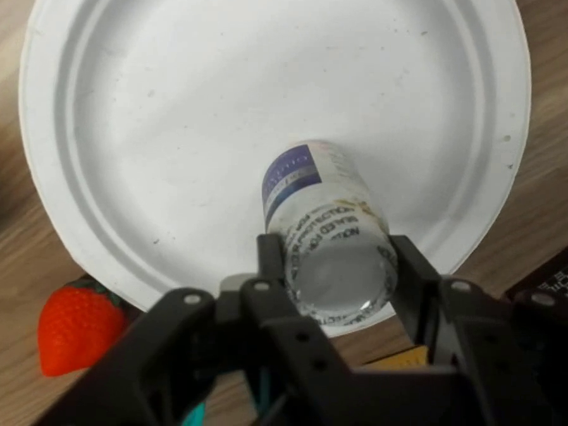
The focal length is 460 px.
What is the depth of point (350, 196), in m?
0.16
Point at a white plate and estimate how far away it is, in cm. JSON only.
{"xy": [223, 85], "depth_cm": 20.9}
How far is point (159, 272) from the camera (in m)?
0.23
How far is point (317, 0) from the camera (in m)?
0.19
